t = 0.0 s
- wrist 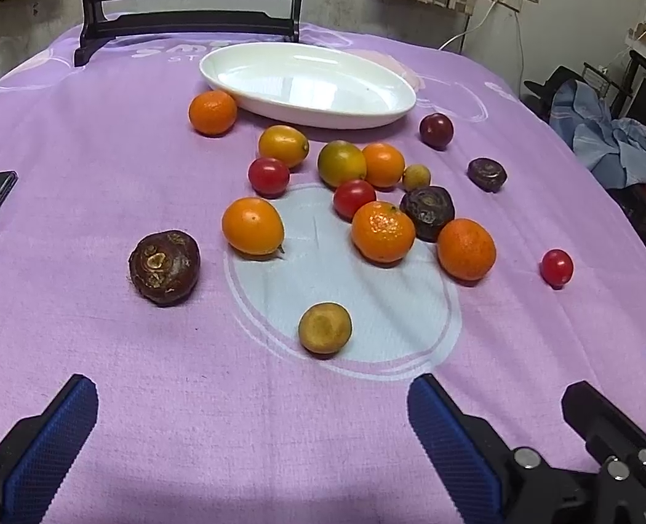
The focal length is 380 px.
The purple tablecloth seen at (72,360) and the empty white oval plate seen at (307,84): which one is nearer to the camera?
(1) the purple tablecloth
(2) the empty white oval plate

1

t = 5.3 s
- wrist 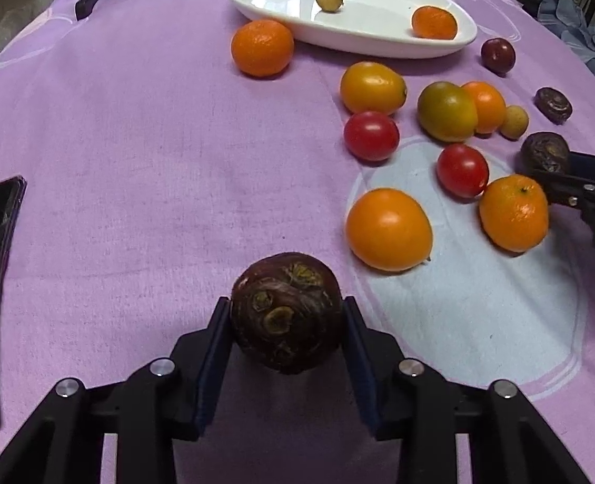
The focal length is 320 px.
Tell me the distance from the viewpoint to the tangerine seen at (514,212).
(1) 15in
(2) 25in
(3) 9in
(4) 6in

4

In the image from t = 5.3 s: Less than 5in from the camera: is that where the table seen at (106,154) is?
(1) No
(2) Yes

1

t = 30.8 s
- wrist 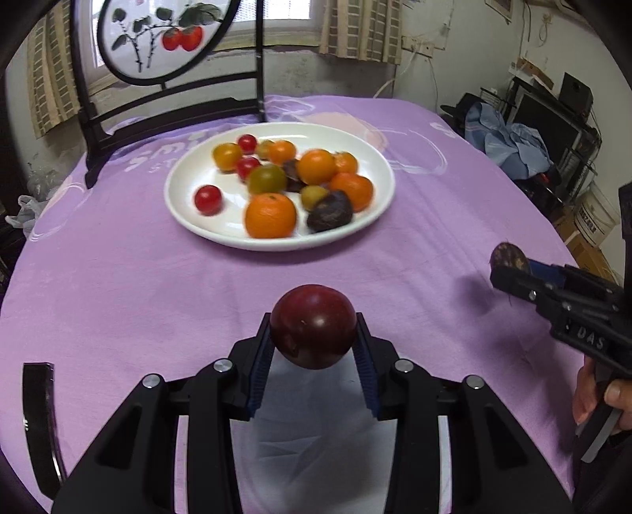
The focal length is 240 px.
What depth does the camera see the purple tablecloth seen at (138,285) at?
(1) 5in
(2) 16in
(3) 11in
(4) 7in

4

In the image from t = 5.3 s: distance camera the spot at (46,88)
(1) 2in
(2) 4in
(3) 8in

3

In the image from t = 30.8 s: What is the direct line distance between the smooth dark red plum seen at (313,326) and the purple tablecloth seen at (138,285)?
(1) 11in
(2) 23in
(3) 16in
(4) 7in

4

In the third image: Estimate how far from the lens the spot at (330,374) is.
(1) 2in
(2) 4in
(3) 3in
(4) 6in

4

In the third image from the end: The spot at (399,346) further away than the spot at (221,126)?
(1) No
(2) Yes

1

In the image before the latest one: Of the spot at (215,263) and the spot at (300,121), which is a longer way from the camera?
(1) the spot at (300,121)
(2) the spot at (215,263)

1

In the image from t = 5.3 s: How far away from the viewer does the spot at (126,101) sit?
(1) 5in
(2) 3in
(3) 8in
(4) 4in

3

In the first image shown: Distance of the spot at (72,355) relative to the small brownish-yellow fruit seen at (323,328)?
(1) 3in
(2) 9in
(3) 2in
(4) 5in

4

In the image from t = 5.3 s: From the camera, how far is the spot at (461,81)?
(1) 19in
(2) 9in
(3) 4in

2

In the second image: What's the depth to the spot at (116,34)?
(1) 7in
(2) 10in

2

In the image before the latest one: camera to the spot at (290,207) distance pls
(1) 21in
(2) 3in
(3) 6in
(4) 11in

3

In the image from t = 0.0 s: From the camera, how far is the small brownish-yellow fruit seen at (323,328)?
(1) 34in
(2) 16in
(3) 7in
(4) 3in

3

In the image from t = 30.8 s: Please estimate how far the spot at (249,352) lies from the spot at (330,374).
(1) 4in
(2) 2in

1

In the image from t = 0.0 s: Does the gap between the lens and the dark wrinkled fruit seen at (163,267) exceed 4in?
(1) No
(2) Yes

2

